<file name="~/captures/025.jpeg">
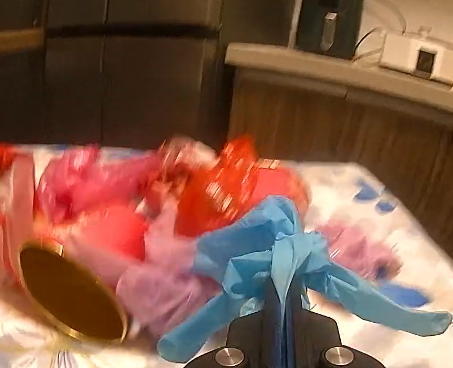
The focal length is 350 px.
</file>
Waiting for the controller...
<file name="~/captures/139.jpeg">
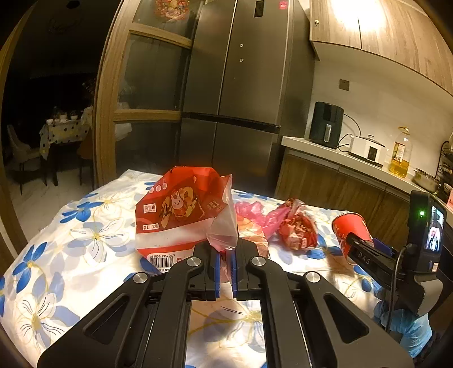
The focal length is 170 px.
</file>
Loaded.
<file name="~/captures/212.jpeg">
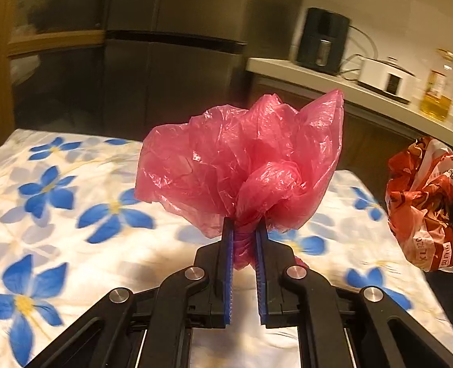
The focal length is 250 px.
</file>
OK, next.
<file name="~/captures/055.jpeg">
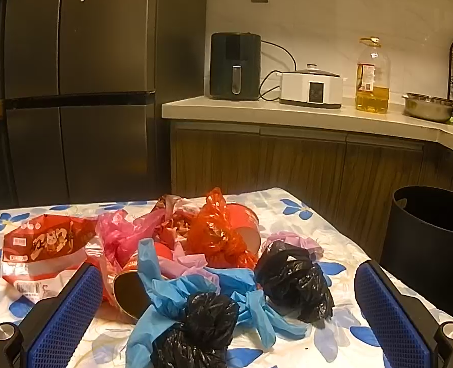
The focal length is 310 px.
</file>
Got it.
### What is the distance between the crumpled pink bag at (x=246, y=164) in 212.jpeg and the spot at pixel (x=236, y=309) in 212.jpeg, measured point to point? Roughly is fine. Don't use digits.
fifteen centimetres

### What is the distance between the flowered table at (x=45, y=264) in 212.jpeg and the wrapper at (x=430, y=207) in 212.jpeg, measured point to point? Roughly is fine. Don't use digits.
thirty-two centimetres

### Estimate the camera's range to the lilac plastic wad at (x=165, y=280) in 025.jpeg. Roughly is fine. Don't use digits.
nineteen centimetres

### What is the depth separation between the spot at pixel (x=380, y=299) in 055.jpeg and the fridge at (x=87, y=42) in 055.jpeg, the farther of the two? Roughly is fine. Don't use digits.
eighty centimetres

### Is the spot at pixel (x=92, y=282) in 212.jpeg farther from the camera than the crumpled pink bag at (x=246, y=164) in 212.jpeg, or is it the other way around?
the spot at pixel (x=92, y=282) in 212.jpeg

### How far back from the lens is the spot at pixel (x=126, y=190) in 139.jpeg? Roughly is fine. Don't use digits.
thirty-seven centimetres

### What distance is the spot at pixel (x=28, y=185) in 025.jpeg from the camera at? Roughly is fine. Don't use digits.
twenty-one centimetres

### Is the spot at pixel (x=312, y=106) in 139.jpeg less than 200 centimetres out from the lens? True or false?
true

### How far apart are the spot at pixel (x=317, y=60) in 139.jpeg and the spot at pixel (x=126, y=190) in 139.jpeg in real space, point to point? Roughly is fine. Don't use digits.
one hundred fifty-eight centimetres

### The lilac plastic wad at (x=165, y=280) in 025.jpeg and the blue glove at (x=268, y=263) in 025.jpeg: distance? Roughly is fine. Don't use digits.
eight centimetres

